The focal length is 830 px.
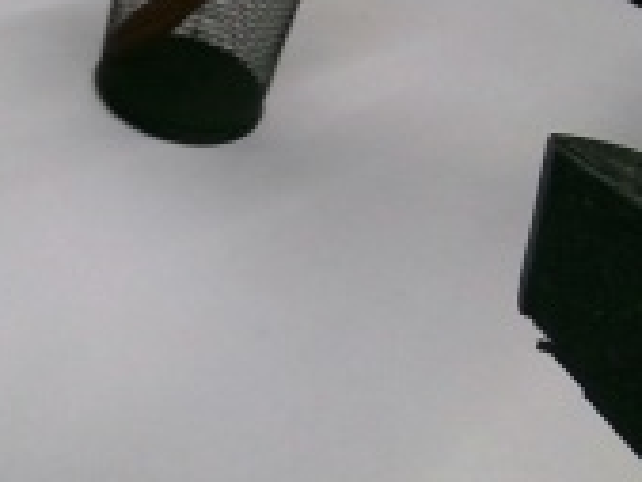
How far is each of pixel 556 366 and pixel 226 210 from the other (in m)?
0.140

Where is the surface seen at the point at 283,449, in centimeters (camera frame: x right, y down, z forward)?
(-1.3, 6.7, 27.4)

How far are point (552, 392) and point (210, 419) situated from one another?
0.440 feet

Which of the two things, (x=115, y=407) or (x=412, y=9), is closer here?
(x=115, y=407)

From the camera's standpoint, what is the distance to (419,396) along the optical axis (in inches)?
12.19

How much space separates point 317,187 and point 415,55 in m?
0.155

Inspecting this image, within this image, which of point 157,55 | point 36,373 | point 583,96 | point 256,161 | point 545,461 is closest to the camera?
point 36,373

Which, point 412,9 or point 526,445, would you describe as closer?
point 526,445

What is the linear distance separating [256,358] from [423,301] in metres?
0.082

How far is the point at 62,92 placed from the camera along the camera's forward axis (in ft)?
1.196

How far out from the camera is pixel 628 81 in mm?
548

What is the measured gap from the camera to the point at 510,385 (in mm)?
329

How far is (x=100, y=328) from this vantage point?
28.1 centimetres

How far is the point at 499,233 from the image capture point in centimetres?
39.5

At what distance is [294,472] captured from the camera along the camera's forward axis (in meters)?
0.269

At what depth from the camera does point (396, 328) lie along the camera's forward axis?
13.00 inches

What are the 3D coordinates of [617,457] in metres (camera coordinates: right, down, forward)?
(0.100, 0.075, 0.321)

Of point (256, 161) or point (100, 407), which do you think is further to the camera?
point (256, 161)

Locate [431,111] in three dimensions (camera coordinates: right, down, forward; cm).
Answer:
(5.6, -6.9, 45.3)

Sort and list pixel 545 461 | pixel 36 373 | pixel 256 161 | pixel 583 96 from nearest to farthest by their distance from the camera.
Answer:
pixel 36 373 < pixel 545 461 < pixel 256 161 < pixel 583 96

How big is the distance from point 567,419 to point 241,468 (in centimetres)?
12.9

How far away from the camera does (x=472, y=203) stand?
404 mm
